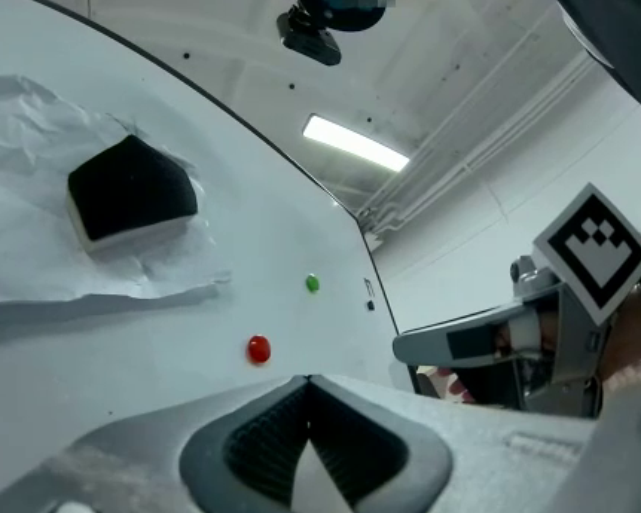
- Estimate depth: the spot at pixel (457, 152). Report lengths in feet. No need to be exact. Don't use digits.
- Nine feet
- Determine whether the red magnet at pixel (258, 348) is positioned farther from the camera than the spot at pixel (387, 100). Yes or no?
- No
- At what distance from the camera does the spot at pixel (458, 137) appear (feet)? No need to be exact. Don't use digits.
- Nine feet
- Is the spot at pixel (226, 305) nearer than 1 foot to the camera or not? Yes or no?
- Yes
